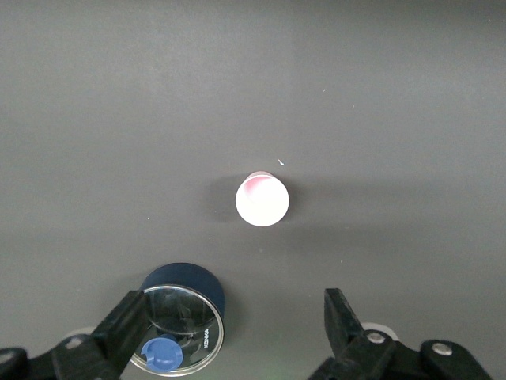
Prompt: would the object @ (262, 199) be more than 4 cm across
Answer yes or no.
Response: yes

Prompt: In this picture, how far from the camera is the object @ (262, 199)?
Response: 47.8 cm

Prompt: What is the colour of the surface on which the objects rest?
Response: The surface is grey.

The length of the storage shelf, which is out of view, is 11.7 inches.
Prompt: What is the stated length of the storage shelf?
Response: The stated length of the storage shelf is 11.7 inches.

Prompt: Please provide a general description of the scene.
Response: A plain grey surface is seen from above, with a small round object near the middle that is white with a pink tint. A clear round container with dark blue and lighter blue parts stands towards the lower left. Two black gripper fingers extend into the view from the bottom corners.

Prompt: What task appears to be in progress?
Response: The gripper appears to be handling or approaching objects on the surface, although the exact goal is not clear.

